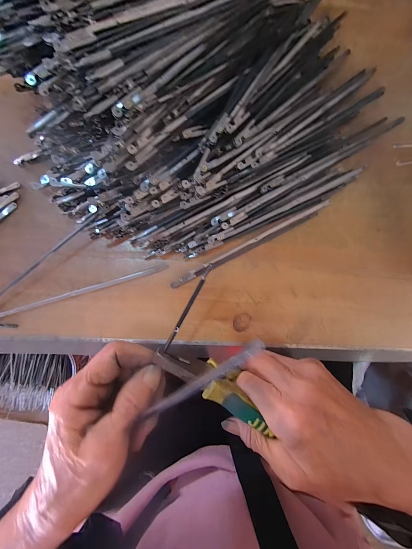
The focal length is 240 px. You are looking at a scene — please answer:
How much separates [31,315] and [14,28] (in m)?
0.22

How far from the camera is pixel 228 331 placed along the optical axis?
0.808 feet

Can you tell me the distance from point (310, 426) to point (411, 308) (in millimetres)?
208

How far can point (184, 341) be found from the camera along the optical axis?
0.24m

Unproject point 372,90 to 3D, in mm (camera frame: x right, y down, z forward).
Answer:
(181, -200, 258)

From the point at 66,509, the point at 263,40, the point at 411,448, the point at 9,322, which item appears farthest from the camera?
the point at 9,322

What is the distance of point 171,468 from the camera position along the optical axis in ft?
0.90

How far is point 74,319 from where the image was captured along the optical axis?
0.23 m

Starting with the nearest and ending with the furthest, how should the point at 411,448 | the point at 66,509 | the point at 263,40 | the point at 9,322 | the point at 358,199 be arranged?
1. the point at 66,509
2. the point at 411,448
3. the point at 263,40
4. the point at 9,322
5. the point at 358,199

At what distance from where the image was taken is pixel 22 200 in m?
0.23

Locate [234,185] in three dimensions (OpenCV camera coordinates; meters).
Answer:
(0.026, -0.081, 0.216)

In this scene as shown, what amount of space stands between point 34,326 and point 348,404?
11.10 inches

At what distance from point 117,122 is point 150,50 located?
6.0cm

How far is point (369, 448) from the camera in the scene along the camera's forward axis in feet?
0.54

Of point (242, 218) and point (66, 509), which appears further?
point (242, 218)

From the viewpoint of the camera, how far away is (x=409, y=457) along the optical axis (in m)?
0.17

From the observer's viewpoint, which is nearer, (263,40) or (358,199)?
(263,40)

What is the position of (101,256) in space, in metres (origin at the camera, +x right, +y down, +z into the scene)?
(-0.105, -0.018, 0.238)

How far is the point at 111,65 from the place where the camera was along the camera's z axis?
164mm

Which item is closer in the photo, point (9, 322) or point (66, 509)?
point (66, 509)

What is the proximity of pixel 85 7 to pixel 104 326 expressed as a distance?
0.24m

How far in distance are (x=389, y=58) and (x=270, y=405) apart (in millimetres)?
383

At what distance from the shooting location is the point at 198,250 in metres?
0.24
